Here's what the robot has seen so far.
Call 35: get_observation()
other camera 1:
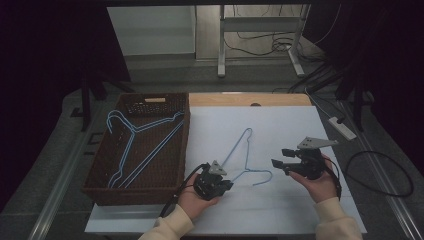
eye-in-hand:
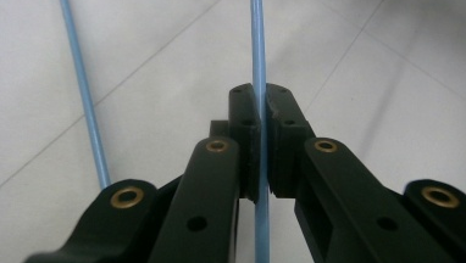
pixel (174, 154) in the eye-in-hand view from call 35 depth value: 5.5 inches
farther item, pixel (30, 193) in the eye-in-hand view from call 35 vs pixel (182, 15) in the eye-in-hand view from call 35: pixel (182, 15) in the eye-in-hand view from call 35
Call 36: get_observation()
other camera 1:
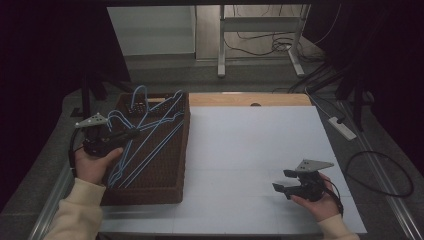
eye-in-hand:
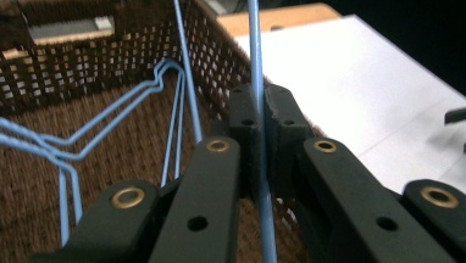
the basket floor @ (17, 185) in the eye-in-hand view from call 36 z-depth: 9.7 inches
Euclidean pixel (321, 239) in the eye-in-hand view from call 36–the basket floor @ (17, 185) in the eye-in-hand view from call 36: 11.2 inches
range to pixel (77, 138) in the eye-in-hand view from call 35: 5.3 inches
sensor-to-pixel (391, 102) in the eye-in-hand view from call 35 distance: 6.8 inches
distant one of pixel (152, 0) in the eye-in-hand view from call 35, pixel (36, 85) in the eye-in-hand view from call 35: pixel (152, 0) in the eye-in-hand view from call 35
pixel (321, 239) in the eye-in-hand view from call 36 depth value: 2.7 inches
